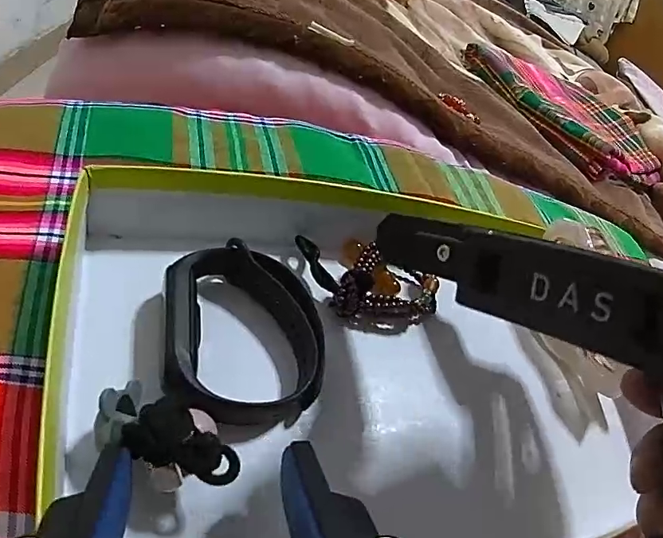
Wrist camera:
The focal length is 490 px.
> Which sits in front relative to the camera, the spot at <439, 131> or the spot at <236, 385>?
spot at <236, 385>
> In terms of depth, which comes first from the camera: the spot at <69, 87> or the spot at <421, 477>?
spot at <421, 477>
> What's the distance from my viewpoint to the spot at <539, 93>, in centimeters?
68.6
